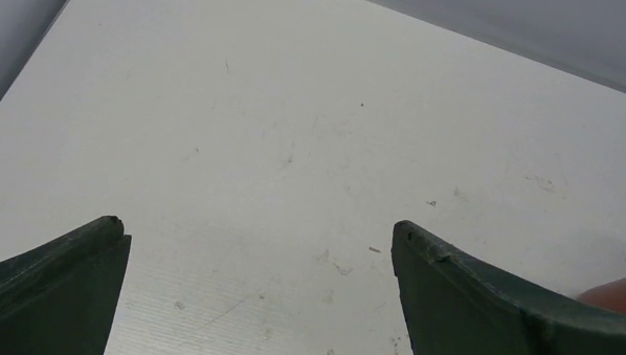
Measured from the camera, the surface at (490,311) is 8.4 centimeters away.
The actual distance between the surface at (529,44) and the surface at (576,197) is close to 24.8 centimeters.
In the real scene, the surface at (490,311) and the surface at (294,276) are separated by 34.7 centimeters, point to point.
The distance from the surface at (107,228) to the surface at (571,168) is 59.6 centimeters.
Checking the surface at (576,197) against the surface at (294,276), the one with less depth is the surface at (294,276).
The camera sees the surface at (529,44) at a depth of 68.6 centimeters.
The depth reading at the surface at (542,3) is 63.3 centimeters.
